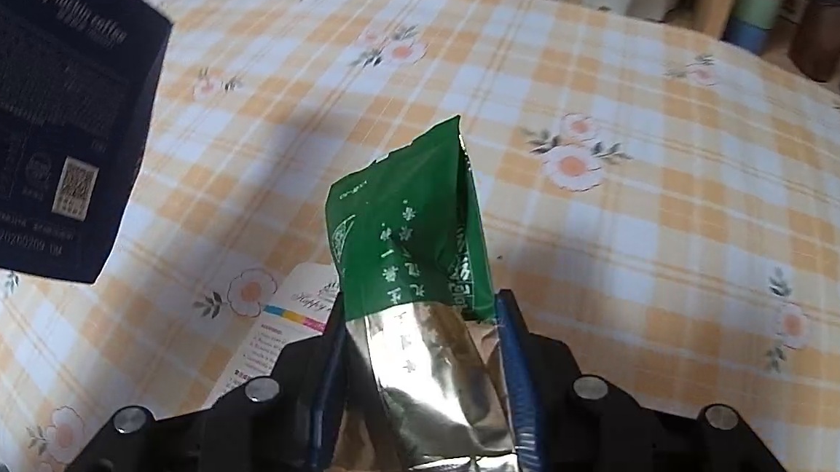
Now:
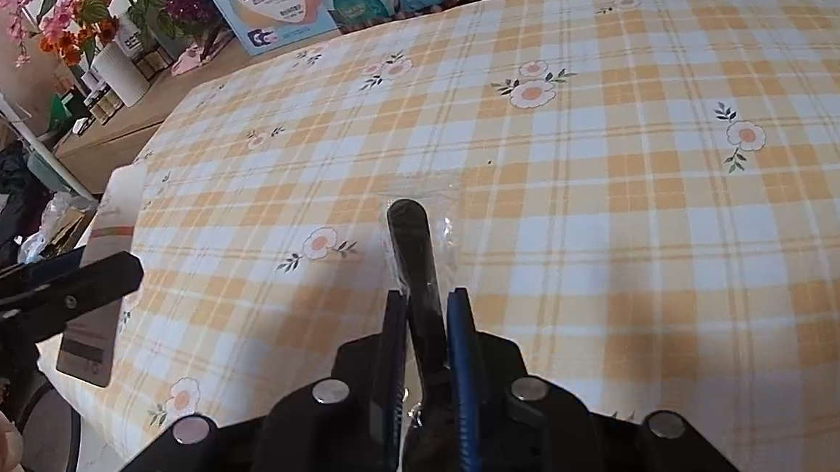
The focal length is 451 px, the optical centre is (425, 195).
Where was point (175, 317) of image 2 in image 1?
[65, 315]
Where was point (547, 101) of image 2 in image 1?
[589, 187]
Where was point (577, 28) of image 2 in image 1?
[641, 87]
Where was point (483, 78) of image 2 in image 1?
[514, 114]
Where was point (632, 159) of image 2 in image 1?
[674, 320]
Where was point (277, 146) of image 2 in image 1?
[228, 108]
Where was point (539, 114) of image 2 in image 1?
[576, 205]
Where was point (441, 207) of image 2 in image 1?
hidden
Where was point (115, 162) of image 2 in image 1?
hidden
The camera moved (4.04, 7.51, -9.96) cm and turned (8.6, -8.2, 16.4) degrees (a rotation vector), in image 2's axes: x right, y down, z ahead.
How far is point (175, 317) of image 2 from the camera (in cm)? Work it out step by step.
Same point in image 1: (65, 315)
Lens distortion: too large to triangulate
Estimated depth ≈ 34.1 cm
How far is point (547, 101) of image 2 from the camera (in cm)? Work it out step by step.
Same point in image 1: (589, 187)
Lens distortion: too large to triangulate
Estimated depth ≈ 34.7 cm
